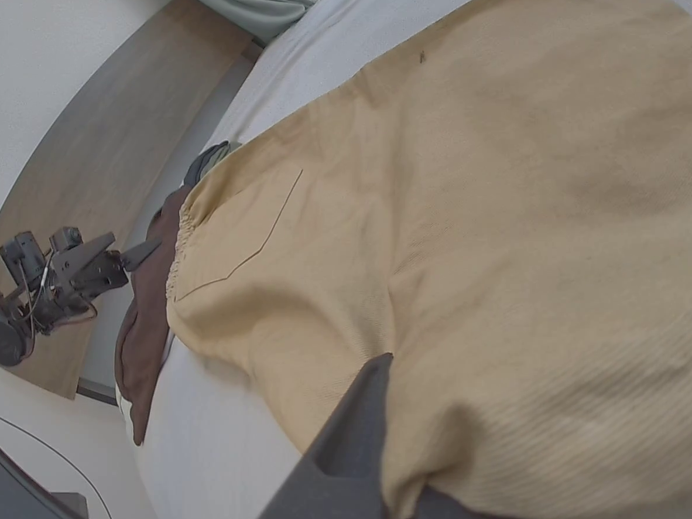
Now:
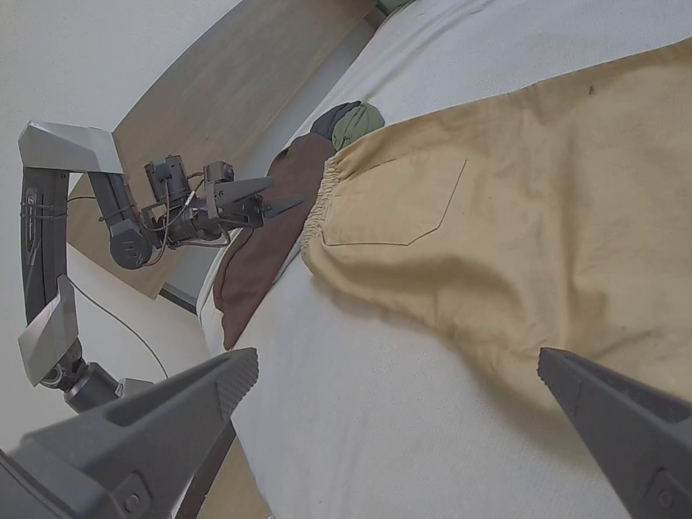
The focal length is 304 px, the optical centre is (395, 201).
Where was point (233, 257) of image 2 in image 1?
[125, 340]
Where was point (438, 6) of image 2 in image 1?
[306, 27]
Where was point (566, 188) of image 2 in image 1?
[402, 173]
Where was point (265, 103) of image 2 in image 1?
[146, 161]
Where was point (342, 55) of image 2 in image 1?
[221, 97]
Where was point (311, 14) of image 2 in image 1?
[184, 60]
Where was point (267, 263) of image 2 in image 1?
[151, 337]
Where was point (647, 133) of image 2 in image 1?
[490, 79]
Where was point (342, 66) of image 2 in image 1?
[223, 108]
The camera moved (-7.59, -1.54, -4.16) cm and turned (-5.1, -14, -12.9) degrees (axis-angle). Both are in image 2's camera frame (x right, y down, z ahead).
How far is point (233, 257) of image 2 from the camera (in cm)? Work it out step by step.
Match in image 1: (125, 340)
Lens distortion: too large to triangulate
Estimated depth: about 55.4 cm
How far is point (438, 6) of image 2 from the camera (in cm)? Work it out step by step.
Match in image 1: (306, 27)
Lens distortion: too large to triangulate
Estimated depth: about 80.1 cm
